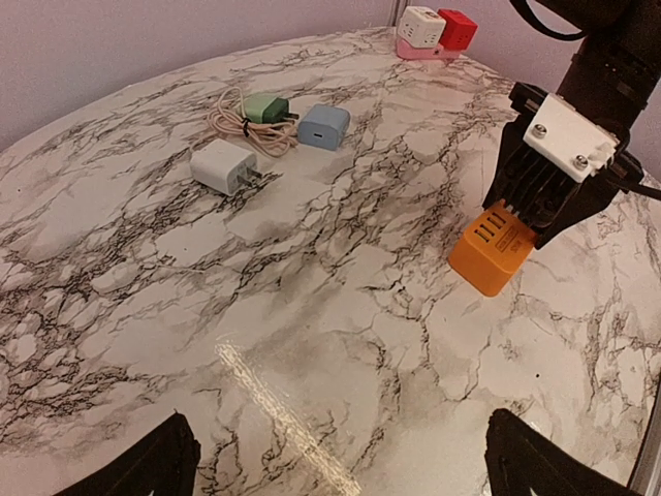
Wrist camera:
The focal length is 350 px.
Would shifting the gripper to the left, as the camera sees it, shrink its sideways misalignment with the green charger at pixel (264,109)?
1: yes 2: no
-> 1: yes
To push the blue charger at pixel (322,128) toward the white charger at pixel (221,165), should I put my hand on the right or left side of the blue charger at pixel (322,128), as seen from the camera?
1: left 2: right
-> 2: right
